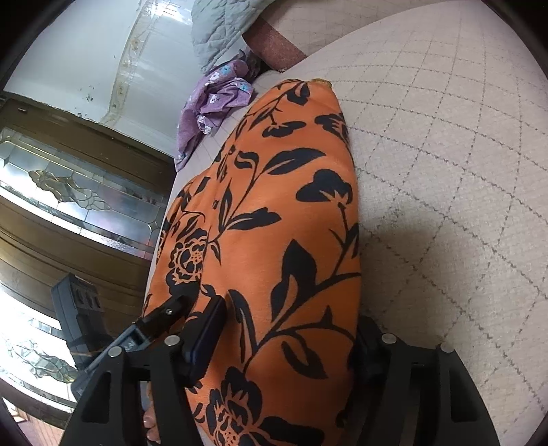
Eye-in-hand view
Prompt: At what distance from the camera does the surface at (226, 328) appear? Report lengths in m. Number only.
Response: 0.098

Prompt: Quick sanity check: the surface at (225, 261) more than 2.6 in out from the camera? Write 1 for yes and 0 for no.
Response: 1

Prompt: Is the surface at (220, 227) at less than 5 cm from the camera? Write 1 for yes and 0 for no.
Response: 0

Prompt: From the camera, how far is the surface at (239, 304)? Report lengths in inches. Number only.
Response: 3.6

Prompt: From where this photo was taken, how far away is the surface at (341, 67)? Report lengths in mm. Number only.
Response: 200

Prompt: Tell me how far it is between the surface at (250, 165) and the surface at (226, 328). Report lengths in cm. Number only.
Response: 9.4

